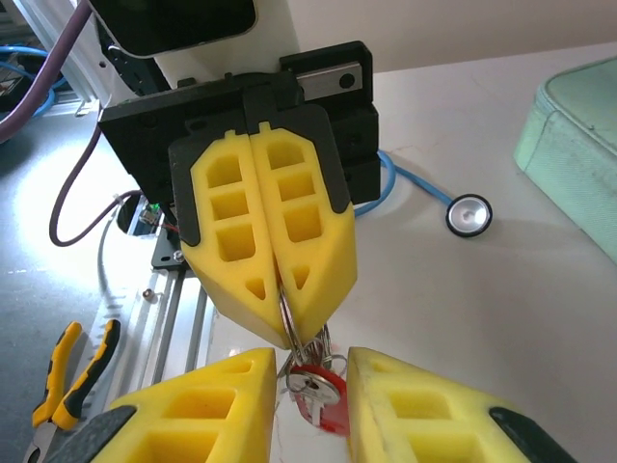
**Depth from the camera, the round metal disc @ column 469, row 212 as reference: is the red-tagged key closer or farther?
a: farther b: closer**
b

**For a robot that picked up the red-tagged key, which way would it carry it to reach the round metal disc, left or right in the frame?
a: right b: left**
a

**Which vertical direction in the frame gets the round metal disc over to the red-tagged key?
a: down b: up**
a

